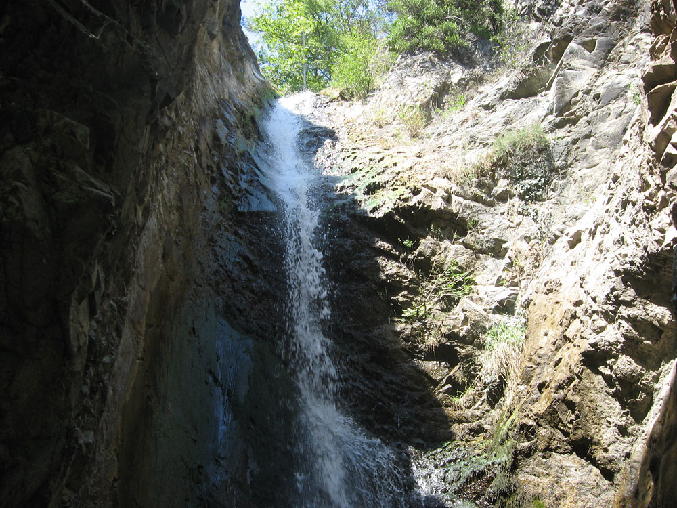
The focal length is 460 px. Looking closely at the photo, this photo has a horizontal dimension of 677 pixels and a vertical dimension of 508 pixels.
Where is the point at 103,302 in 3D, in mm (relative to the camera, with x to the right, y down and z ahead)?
(-1841, 380, 3633)

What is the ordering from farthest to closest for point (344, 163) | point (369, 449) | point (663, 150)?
point (344, 163) → point (369, 449) → point (663, 150)

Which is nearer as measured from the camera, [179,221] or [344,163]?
[179,221]

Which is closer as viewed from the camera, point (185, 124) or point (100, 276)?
point (100, 276)

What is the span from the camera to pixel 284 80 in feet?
71.5

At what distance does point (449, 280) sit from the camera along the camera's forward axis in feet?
22.8

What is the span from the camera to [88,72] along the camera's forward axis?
302 cm

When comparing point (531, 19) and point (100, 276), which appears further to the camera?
point (531, 19)

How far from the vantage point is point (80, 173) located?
282cm

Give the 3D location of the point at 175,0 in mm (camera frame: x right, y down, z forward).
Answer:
(-1501, -2338, 4270)

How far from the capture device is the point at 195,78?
286 inches

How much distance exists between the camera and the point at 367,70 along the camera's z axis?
1333cm

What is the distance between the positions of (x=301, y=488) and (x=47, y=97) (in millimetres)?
4623

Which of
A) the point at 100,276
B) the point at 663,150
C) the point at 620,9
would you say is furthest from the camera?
the point at 620,9

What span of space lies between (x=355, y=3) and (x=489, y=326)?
17.6m

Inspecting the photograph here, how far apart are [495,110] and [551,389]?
5.85 m

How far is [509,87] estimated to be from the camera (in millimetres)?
8906

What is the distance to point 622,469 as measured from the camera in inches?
155

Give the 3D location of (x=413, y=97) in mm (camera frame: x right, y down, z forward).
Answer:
(1784, -3705, 10945)

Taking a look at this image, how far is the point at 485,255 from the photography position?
699 centimetres

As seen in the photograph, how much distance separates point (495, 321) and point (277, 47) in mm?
19077

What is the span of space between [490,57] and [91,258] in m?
11.5

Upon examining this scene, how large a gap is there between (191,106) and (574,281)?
569 cm
